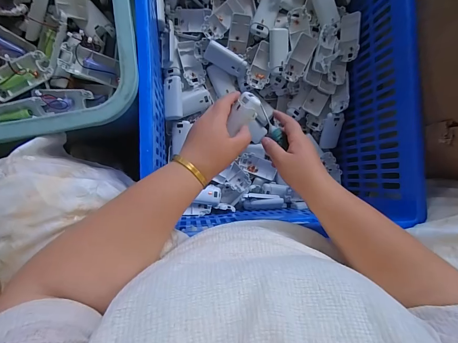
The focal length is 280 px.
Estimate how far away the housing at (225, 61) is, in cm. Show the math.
Opposite edges: (206, 48), (246, 72)
Real size ≈ 10.3 cm
Size in pixels = √((246 − 206)² + (72 − 48)²) = 47 px
Distance from the camera = focal length × real size ÷ size in pixels = 280 × 10.3 ÷ 47 = 61.4 cm
